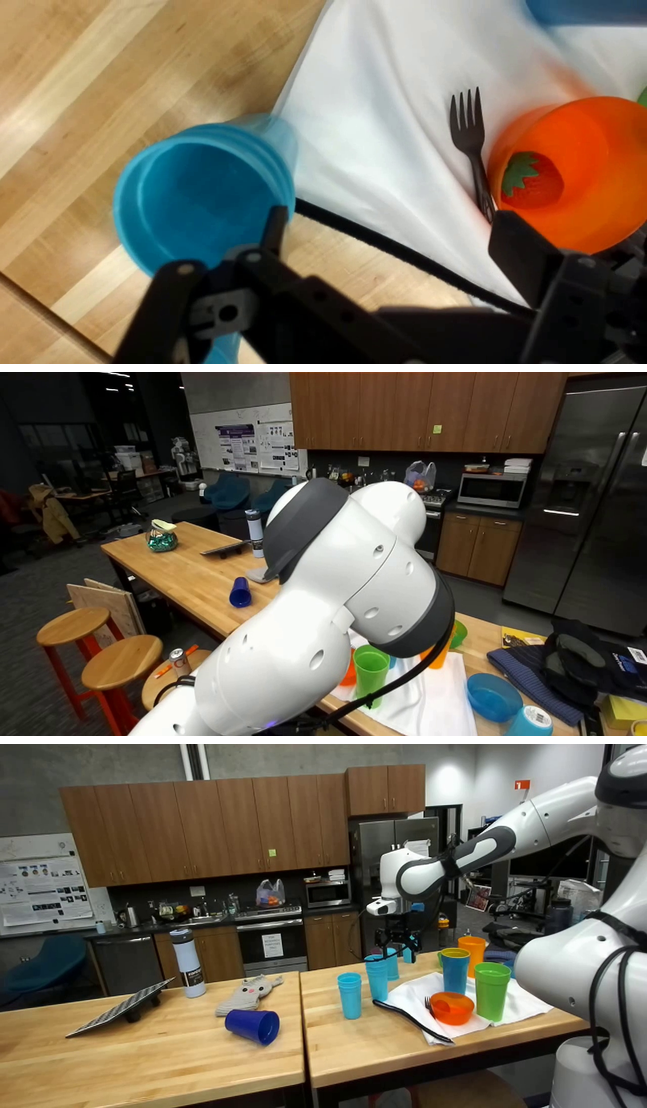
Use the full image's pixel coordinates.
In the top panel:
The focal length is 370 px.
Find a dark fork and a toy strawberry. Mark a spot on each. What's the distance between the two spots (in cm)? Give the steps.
Dark fork: pixel (470, 134), depth ~ 29.5 cm
Toy strawberry: pixel (535, 190), depth ~ 27.1 cm
Difference in the image plane ~ 5.8 cm
Depth difference = 29.5 - 27.1 = 2.4 cm
Total distance = sqrt(difference in the image plane**2 + depth difference**2) = sqrt(5.8**2 + 2.4**2) = 6.3 cm
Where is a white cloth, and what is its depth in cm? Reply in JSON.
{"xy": [364, 122], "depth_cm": 29.0}
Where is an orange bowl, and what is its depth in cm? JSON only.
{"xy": [601, 167], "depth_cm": 30.1}
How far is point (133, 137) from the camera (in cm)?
29.3
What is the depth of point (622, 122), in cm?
27.0
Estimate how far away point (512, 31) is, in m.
0.273
